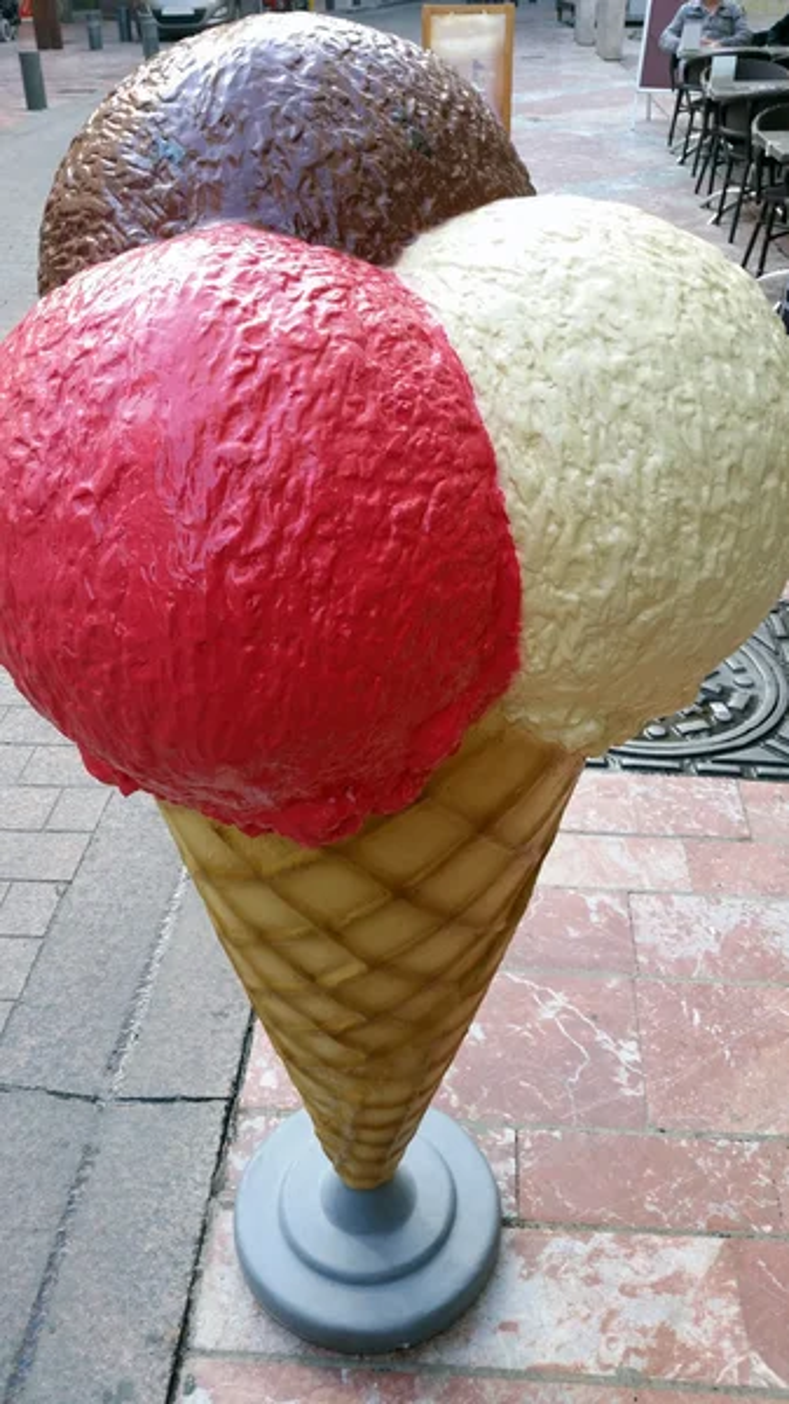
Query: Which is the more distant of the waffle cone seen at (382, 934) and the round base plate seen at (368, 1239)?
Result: The round base plate is further away.
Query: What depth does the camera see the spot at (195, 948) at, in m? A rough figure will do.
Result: Approximately 3.64 m.
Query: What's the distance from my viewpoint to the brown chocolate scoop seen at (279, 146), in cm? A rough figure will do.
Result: Maybe 195 cm.
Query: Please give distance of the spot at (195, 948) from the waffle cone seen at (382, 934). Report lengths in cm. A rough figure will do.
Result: approx 148 cm
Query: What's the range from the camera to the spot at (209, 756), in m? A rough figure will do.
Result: I'd estimate 1.88 m.
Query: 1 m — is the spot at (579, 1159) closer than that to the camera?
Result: No
